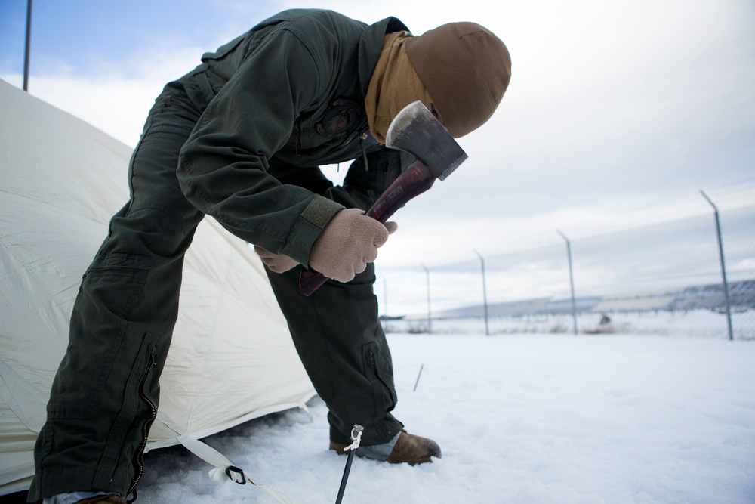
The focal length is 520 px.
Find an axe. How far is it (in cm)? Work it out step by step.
Location: (415, 175)
Edges: (309, 295), (441, 124)
Apparent size = √((441 - 309)² + (295 - 124)²) = 216 px
Physical size ≈ 36.9 cm
Depth = focal length × physical size / apparent size = 520 × 36.9 / 216 = 88.8 cm
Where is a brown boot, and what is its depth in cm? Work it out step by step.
Location: (402, 449)
Edges: (331, 449), (439, 449)
Apparent size = 439 - 331 = 108 px
Physical size ≈ 27.8 cm
Depth = focal length × physical size / apparent size = 520 × 27.8 / 108 = 133.9 cm
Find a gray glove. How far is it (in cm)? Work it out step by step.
Location: (349, 244)
Edges: (315, 269), (394, 222)
Apparent size = √((394 - 315)² + (269 - 222)²) = 92 px
Physical size ≈ 14.9 cm
Depth = focal length × physical size / apparent size = 520 × 14.9 / 92 = 84.2 cm
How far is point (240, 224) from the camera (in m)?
0.828
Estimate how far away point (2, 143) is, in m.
1.432
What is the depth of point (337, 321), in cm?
131.4
